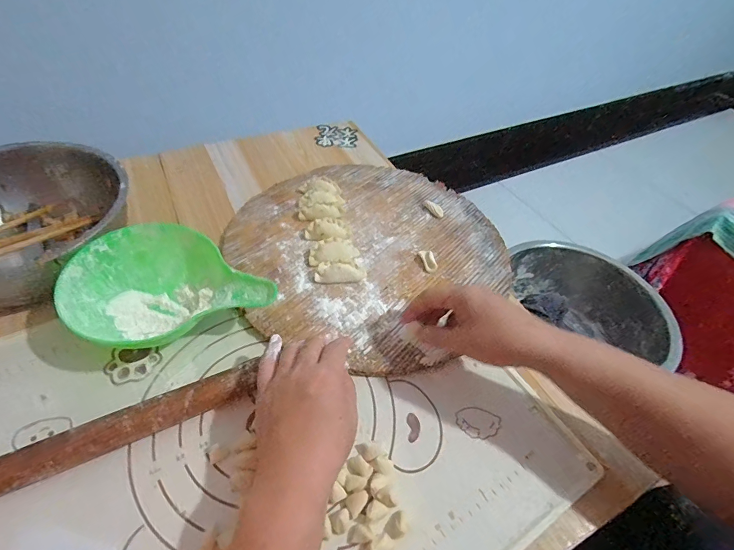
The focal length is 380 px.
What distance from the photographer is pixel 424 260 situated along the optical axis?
1.567 feet

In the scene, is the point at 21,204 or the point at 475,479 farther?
the point at 21,204

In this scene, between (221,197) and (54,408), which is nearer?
(54,408)

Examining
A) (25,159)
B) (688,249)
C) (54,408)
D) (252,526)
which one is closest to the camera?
(252,526)

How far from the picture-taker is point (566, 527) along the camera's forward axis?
12.37 inches

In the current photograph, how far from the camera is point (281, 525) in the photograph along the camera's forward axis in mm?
241

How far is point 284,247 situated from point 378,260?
120 millimetres

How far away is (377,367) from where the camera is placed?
0.383 m

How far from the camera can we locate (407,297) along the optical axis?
444mm

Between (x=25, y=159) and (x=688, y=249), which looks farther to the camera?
(x=688, y=249)

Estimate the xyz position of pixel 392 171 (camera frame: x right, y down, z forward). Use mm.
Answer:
(40, -166, 615)

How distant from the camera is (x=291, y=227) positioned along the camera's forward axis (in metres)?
0.507

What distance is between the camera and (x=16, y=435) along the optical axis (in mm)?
322

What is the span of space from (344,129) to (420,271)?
0.382 m

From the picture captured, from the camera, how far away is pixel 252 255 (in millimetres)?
467

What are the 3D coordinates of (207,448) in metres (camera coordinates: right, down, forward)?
(-0.138, 0.150, 0.330)

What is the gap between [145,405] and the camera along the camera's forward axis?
0.324 metres

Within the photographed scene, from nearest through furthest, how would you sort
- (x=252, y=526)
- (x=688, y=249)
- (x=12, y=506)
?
(x=252, y=526), (x=12, y=506), (x=688, y=249)

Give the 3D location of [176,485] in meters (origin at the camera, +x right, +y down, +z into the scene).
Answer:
(-0.155, 0.172, 0.312)

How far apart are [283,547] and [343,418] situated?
0.086 m

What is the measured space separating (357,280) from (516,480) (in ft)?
0.822

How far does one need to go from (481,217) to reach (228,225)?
354 mm

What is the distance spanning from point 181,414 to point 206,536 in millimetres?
95
